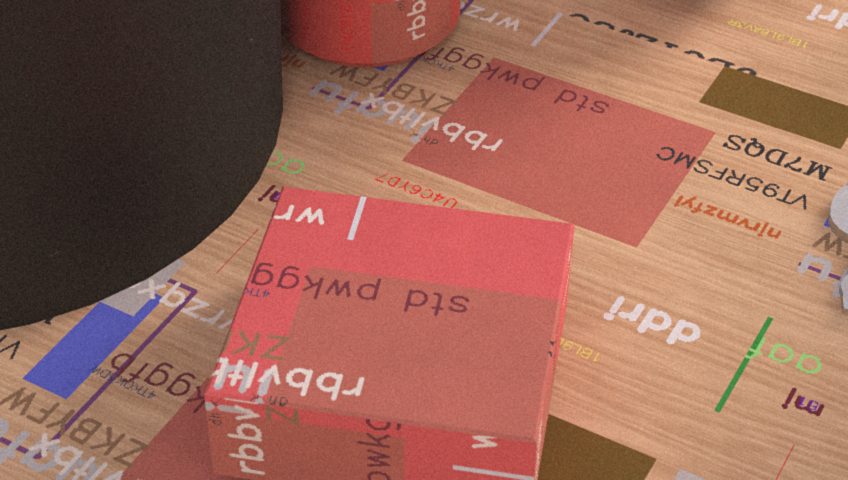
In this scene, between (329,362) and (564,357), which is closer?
(329,362)

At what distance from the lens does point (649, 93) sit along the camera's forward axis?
519 mm

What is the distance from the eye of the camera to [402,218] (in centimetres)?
43.0

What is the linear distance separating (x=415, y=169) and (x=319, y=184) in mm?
29

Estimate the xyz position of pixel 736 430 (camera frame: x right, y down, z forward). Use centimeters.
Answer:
(7.9, 4.8, 41.8)

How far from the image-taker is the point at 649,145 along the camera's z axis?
1.642 feet

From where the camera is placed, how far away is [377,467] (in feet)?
1.286

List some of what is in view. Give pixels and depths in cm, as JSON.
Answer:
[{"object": "box", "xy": [391, 344], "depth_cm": 39.7}]

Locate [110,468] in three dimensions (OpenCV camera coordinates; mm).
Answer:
(-77, 56, 407)

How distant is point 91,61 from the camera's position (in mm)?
398

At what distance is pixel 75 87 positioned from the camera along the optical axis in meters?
0.400

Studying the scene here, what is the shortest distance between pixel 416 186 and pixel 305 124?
4.4cm

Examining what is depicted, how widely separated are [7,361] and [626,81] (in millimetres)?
211

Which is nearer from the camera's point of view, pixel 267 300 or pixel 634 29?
pixel 267 300

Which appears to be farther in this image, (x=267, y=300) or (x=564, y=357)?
(x=564, y=357)

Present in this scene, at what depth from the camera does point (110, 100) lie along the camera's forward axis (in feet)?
1.343

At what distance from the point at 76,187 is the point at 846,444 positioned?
20.4 cm

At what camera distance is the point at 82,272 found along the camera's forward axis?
43.9 centimetres
